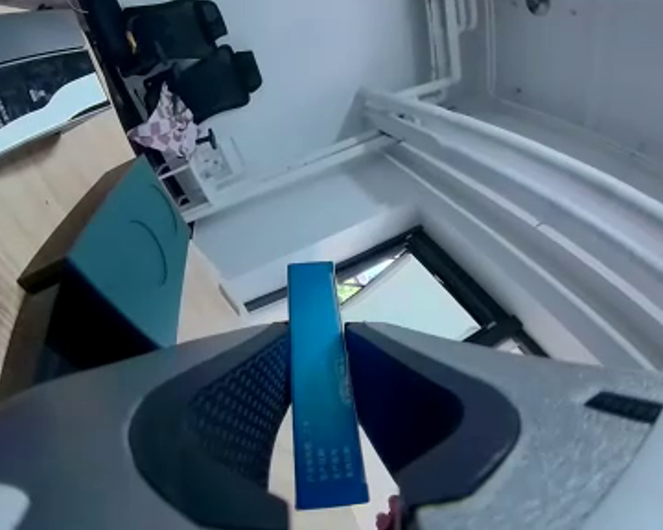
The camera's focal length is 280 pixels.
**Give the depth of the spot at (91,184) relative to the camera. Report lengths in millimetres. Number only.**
302

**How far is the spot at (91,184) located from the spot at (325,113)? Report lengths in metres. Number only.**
2.373

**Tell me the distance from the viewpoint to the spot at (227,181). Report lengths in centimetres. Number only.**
231.5

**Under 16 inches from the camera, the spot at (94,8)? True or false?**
false

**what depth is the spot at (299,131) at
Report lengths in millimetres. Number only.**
2307

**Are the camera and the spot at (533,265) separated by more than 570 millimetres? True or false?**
true

